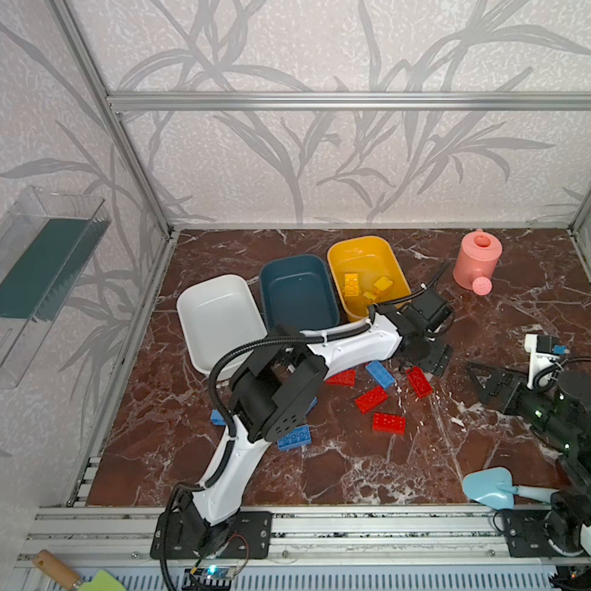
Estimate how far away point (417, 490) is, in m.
0.80
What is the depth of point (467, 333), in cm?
103.6
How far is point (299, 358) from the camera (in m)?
0.57
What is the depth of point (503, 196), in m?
1.21
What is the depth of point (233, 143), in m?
1.07
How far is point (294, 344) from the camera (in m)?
0.57
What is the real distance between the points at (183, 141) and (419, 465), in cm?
90.8
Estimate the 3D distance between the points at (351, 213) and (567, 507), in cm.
84.8
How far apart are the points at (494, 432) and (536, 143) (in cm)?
69.2
